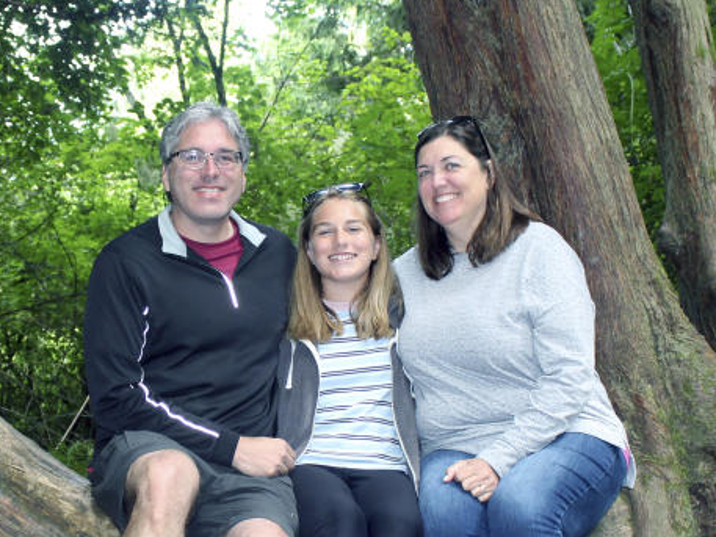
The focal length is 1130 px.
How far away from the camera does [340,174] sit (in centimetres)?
963

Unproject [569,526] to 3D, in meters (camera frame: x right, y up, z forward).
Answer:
(0.73, -0.90, 3.99)

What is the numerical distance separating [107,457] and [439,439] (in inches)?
47.3

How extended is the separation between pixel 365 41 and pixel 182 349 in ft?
55.0

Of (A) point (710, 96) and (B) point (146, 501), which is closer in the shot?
(B) point (146, 501)

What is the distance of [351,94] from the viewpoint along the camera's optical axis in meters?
9.93

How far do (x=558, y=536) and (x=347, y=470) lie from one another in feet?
2.50

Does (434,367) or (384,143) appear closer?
(434,367)

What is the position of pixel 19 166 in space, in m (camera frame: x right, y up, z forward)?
(-2.93, 0.89, 9.63)

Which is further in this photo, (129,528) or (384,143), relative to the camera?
(384,143)

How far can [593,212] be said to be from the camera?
483 cm

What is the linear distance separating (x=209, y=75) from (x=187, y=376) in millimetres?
8451

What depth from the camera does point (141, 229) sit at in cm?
425

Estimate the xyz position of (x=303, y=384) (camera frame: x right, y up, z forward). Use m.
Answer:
(-0.20, -0.42, 4.14)

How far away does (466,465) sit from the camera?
3.86 metres

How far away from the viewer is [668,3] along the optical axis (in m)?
5.95

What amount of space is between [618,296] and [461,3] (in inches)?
53.8

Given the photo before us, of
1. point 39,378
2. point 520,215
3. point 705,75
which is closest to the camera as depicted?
point 520,215

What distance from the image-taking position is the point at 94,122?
9.42 m

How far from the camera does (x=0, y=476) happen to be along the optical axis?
13.2ft

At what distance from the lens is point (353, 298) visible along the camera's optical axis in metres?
4.33

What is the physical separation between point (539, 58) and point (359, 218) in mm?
1162

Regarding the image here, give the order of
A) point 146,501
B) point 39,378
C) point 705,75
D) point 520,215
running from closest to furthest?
point 146,501 < point 520,215 < point 705,75 < point 39,378
